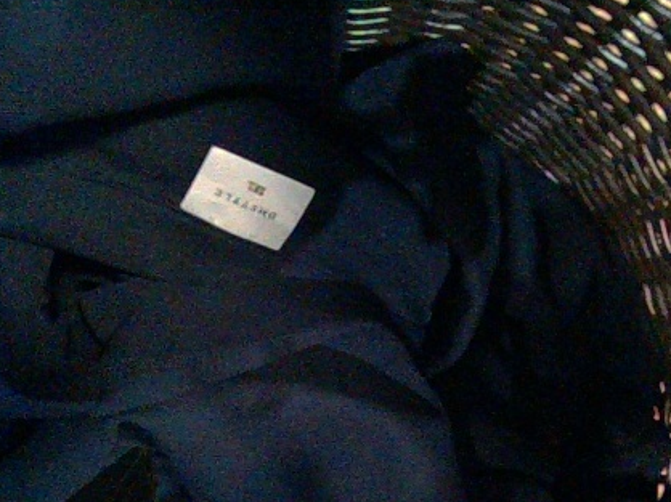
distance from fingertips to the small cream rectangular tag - 13.1cm
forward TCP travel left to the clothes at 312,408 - 8.6cm
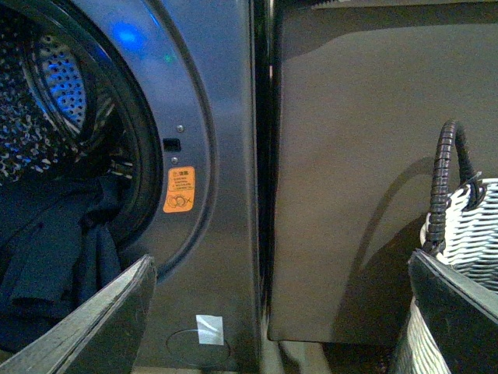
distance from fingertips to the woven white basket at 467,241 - 38.2cm
